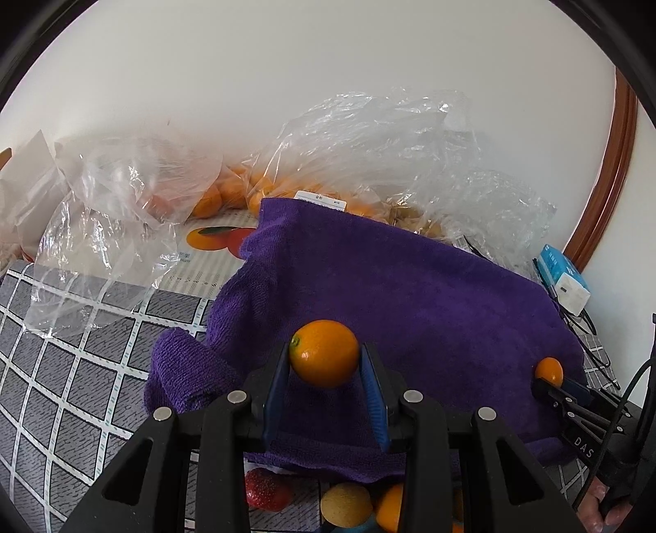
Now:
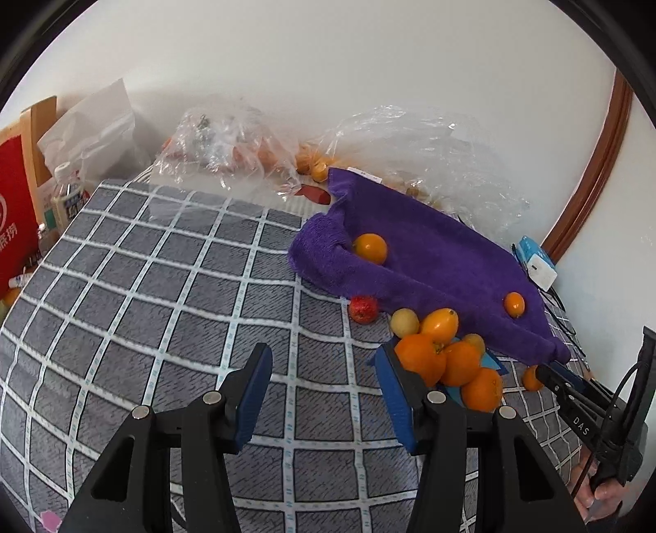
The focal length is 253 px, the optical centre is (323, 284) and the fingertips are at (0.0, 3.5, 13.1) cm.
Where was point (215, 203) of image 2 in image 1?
[92, 293]
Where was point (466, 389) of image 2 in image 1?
out of view
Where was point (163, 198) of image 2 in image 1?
[47, 289]
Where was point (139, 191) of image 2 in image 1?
[31, 279]
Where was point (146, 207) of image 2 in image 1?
[35, 303]
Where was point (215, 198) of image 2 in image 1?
[93, 283]
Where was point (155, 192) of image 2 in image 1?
[42, 281]
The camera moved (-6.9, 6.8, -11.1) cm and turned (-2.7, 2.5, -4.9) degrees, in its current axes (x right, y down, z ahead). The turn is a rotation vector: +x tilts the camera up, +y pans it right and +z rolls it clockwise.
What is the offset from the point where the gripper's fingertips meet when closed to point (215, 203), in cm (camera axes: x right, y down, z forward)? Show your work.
Match in image 1: (92, 293)
Lens distortion: too large to triangulate
Depth ≈ 23.3 cm
Right of the camera ≈ -11.1 cm
Down from the camera ≈ -8.3 cm
From the fingertips = (right, down, depth) − fingertips = (-11.1, -8.3, 23.3) − (0.0, 3.5, 13.1) = (-11.1, -11.8, 10.2) cm
Between the fingers? no
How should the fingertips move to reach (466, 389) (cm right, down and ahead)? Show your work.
Match in image 1: out of view, so can't triangulate
Depth ≈ 16.6 cm
Right of the camera ≈ 11.5 cm
Down from the camera ≈ 8.4 cm
From the fingertips = (right, down, depth) − fingertips = (11.5, 8.4, 16.6) − (0.0, 3.5, 13.1) = (11.5, 4.9, 3.5) cm
Between the fingers? no
